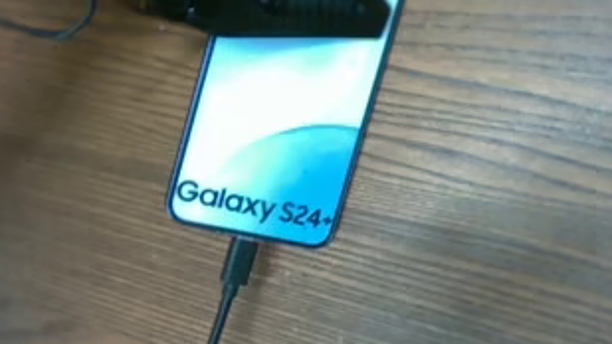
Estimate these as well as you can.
The actual distance between the spot at pixel (x=515, y=117) and the spot at pixel (x=226, y=40) is close to twelve centimetres.
Relative to the camera, the spot at pixel (x=515, y=117) sits at a depth of twenty-seven centimetres.
For the spot at pixel (x=46, y=159) versus the spot at pixel (x=403, y=2), closer to the camera is the spot at pixel (x=403, y=2).
